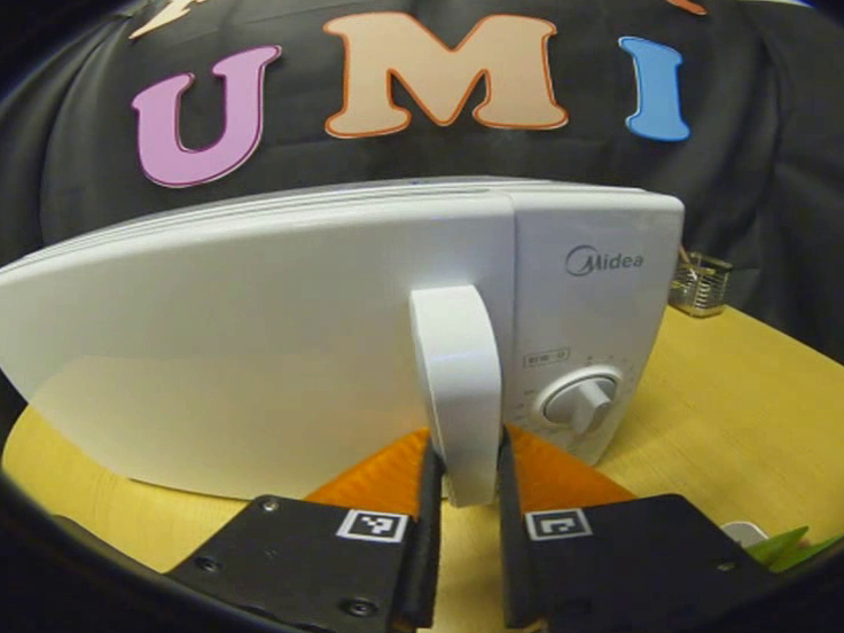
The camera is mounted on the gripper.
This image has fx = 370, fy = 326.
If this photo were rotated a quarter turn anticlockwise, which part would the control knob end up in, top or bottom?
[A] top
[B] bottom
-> A
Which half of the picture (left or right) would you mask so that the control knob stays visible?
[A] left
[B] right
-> A
